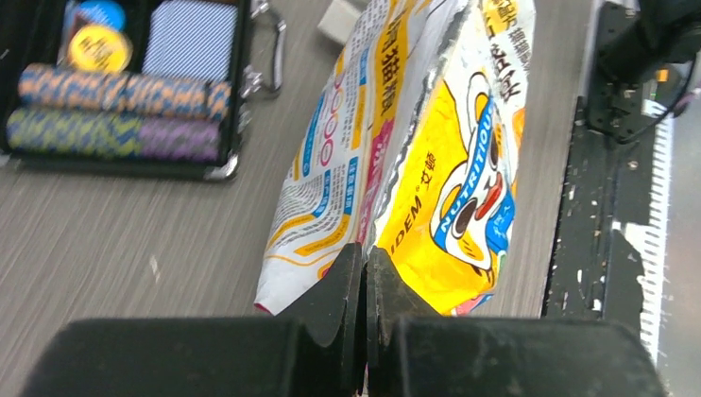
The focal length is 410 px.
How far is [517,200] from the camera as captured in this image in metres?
0.442

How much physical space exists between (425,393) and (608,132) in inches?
21.53

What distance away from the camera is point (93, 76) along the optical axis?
0.383m

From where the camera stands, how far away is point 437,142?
0.189m

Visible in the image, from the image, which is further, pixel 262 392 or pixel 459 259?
pixel 459 259

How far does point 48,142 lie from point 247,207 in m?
0.178

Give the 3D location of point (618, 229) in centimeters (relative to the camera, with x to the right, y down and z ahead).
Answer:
(30.2, 3.5, 44.3)

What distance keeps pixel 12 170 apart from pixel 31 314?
0.451 ft

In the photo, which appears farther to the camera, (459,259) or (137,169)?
(137,169)

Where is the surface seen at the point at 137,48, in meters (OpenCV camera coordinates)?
(-0.218, -0.153, 0.427)

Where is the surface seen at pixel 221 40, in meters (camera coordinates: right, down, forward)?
(-0.133, -0.164, 0.429)

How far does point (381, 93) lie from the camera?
0.703ft

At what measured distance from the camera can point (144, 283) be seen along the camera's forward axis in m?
0.379

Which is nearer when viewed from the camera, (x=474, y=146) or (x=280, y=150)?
(x=474, y=146)

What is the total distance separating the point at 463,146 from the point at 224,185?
27.9 centimetres

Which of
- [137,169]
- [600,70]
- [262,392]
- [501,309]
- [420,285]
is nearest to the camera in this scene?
[262,392]

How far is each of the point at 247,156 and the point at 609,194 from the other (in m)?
0.409

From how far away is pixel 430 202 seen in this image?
0.186m

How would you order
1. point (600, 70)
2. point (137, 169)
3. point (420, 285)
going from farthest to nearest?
point (600, 70), point (137, 169), point (420, 285)

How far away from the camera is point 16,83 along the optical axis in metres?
0.379

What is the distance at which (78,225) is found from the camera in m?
0.387

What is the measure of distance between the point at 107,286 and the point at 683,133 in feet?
2.198

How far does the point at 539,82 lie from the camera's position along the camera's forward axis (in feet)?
1.617
